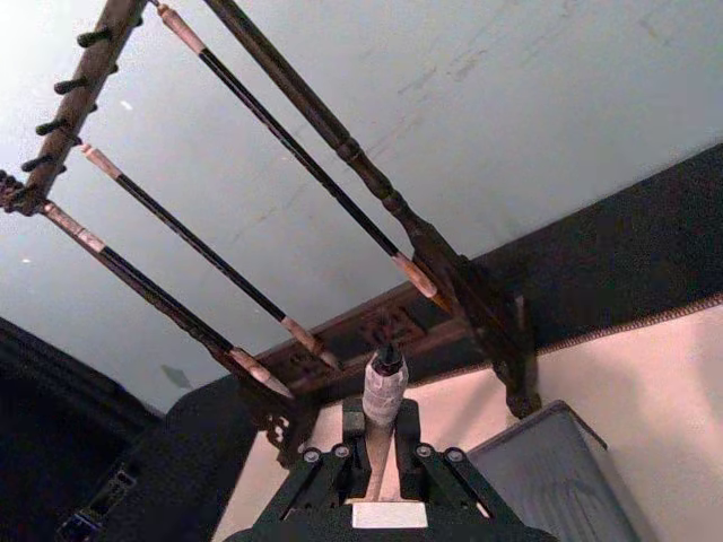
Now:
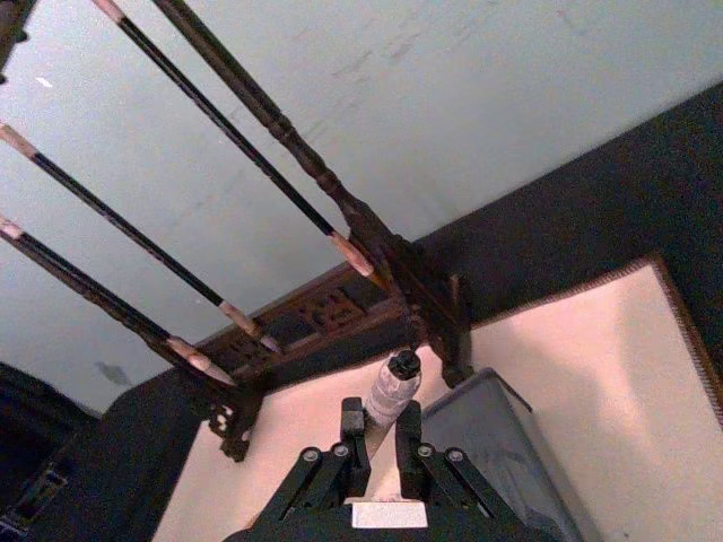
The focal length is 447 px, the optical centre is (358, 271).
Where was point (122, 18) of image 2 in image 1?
[203, 49]
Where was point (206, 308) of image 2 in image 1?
[268, 322]
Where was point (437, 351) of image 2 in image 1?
[502, 377]
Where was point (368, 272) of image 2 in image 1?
[432, 293]
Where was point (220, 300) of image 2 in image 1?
[283, 316]
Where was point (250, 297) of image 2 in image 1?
[312, 313]
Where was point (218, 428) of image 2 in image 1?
[275, 439]
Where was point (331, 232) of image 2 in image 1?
[395, 252]
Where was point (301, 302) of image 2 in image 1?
[361, 319]
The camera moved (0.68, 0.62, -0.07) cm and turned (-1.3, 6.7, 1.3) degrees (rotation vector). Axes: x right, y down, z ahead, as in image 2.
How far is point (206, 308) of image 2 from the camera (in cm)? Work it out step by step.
In image 1: (268, 322)
Lens distortion: small
With the camera's turn undone = (268, 322) rotated by (1.3, -6.7, -1.3) degrees = (213, 316)
Disparity in y = 316 - 308 = 8 px, too small to triangulate
Depth ≈ 63.8 cm
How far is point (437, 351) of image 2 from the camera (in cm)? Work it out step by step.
In image 1: (502, 377)
Lens distortion: small
With the camera's turn undone = (502, 377) rotated by (1.3, -6.7, -1.3) degrees = (448, 361)
Disparity in x = 448 - 437 = 11 px
Pixels from centre = 448 - 358 = 90 px
Depth = (focal length × move right - pixels from centre × move ahead) / disparity = (447 × 0.68 - 90 × (-0.07)) / 11 = (303.96 - (-6.3)) / 11 = 310.26 / 11 = 28.2 cm
